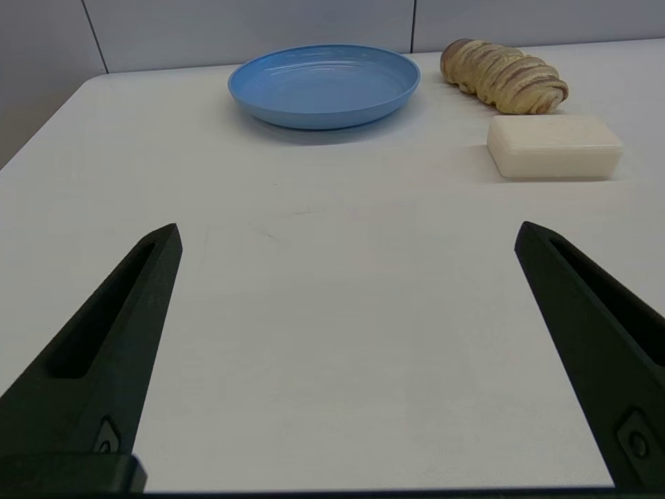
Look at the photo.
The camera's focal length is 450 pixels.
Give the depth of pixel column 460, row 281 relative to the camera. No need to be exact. approx. 0.27 m
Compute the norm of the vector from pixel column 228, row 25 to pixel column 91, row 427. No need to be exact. approx. 0.60 m
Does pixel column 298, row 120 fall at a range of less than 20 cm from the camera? no
